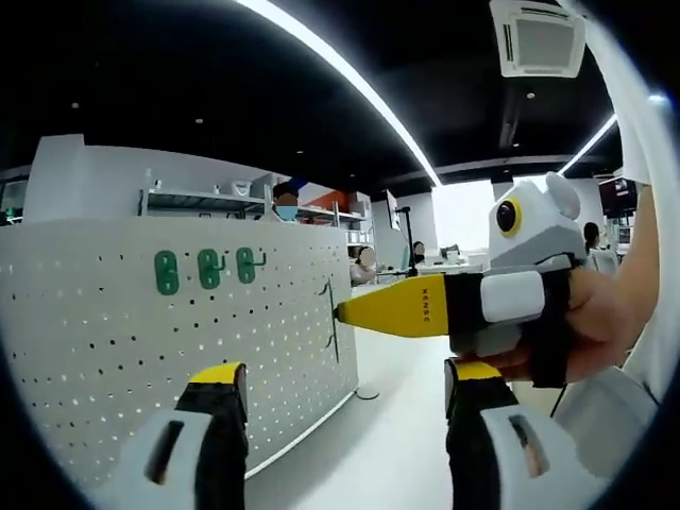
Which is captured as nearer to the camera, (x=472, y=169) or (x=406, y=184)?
(x=472, y=169)

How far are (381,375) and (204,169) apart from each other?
306.7 centimetres

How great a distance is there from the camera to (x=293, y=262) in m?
0.332

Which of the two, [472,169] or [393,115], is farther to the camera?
[472,169]

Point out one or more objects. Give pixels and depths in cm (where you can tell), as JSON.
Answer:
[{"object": "light floor", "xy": [393, 425], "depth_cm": 32.1}, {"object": "white pegboard mounting plate", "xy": [159, 340], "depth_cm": 15.7}, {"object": "thin black hook wire", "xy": [332, 338]}]

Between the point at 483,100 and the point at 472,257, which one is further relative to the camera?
the point at 472,257

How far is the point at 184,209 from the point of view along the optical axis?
2.122 metres

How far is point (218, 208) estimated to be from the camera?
100.09 inches

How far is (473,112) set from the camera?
2.375 m

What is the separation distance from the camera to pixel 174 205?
191.8 cm

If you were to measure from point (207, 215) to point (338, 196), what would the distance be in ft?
9.384

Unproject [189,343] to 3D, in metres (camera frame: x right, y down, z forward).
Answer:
(-0.163, 0.089, 0.186)

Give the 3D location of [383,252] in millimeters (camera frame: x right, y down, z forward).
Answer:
(964, -173, 5373)

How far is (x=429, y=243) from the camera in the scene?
5159mm

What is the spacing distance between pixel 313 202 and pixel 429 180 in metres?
2.878

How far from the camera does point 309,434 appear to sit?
31.5cm

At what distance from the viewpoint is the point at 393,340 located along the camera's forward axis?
73.9cm

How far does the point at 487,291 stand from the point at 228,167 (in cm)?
340.7
